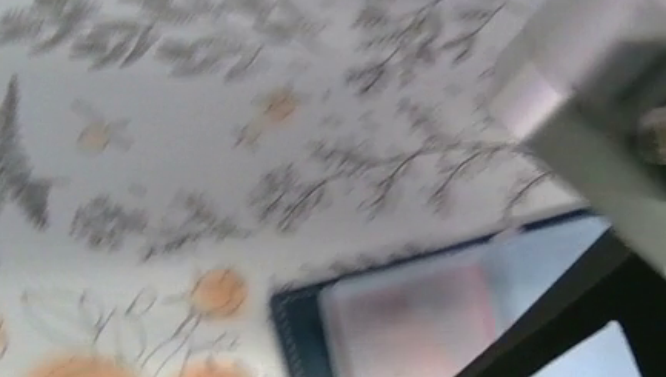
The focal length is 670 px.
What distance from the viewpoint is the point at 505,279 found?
255mm

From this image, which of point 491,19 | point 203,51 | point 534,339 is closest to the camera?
point 534,339

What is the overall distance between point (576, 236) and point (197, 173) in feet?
0.49

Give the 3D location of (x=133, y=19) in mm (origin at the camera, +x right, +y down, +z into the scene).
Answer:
(-68, -58, 246)

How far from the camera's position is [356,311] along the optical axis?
9.57 inches

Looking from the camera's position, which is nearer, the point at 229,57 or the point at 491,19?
the point at 229,57

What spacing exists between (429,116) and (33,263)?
148mm

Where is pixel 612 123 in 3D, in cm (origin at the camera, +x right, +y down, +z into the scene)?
(3.1, -0.7, 7.2)

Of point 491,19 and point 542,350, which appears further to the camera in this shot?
point 491,19

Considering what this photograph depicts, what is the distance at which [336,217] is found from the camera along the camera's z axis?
24.8cm

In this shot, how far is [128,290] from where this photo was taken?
0.23m

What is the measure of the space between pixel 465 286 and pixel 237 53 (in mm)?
121

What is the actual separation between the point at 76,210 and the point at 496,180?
0.15 meters

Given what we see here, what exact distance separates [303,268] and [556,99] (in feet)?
0.58

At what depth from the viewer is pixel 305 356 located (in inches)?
9.30

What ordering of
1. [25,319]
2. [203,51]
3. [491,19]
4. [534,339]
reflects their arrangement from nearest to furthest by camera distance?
1. [534,339]
2. [25,319]
3. [203,51]
4. [491,19]

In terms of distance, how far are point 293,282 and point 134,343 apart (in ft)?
0.18

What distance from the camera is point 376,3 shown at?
265 mm

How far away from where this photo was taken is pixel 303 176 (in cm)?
24.9

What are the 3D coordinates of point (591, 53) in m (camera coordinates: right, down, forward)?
(0.028, -0.015, 0.070)

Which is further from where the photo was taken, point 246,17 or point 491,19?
point 491,19

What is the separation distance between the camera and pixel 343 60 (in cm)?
25.8

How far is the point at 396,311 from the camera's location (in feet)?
0.81
